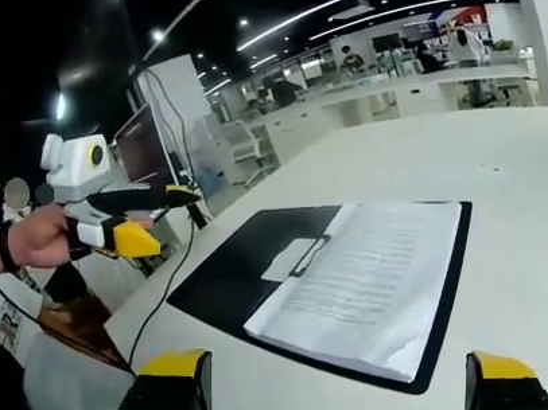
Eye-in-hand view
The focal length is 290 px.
Input: What's the range from the camera to the point at x=412, y=16 in mm? A rough figure will do.
Output: 4307
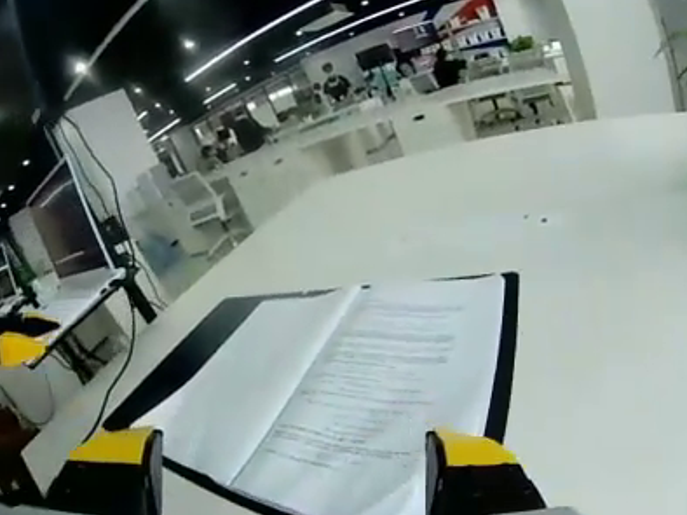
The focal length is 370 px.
Input: What's the range from the camera to the point at x=466, y=267 in mm? A rough figure will do.
Output: 446
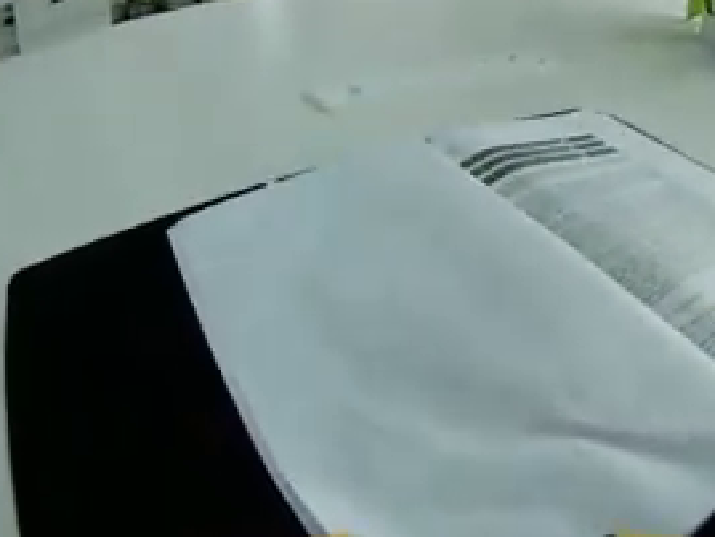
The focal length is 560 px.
Input: What's the range from the camera to the point at x=522, y=166 in mm? A rough figure will do.
Output: 359
